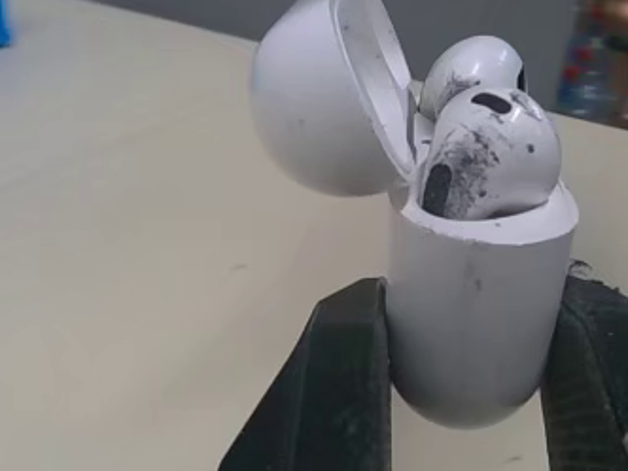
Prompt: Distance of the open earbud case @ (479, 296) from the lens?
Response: 2.8 inches

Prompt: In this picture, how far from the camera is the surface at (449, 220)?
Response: 2.9 inches

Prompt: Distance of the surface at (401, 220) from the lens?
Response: 3.0 inches

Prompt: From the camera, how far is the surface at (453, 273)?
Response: 2.8 inches

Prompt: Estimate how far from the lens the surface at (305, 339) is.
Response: 3.0 inches

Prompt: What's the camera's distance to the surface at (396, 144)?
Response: 3.1 inches

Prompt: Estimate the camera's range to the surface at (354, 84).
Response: 3.0 inches

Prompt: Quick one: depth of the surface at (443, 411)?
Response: 3.2 inches

